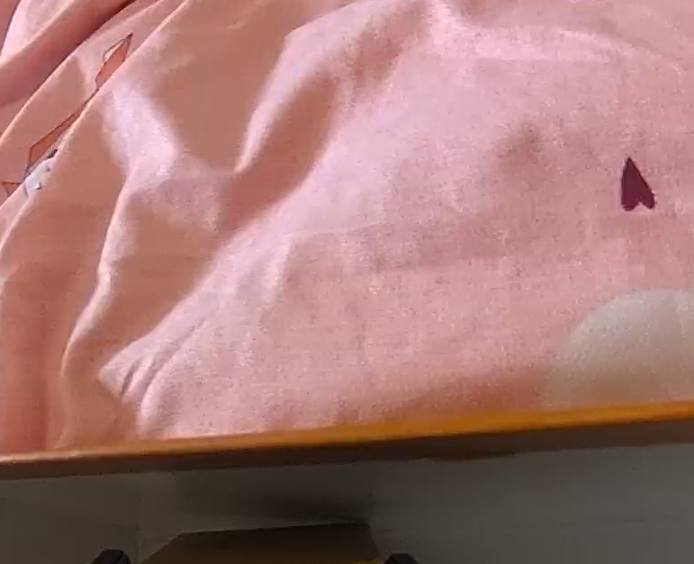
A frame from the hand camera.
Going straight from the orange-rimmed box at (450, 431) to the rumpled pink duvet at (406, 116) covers 14.9 cm.
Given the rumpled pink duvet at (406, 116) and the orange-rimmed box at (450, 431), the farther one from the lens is the rumpled pink duvet.
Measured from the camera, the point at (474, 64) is 21.0 cm away.
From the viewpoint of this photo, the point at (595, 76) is 18.4 cm away.
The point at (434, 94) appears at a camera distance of 21.4 cm.
